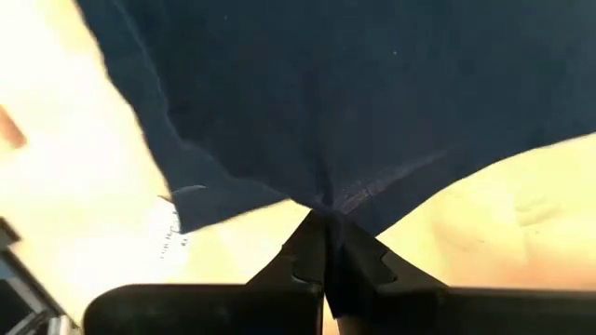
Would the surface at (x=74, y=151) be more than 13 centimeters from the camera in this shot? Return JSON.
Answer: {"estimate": true}
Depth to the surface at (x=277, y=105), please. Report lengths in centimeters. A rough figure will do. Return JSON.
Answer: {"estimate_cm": 17}
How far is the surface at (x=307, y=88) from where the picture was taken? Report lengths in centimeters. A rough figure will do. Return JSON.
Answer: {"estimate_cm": 17}
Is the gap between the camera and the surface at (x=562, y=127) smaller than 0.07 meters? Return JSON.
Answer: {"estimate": false}
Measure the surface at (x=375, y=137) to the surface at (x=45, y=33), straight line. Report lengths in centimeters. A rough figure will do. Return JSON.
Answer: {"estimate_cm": 21}
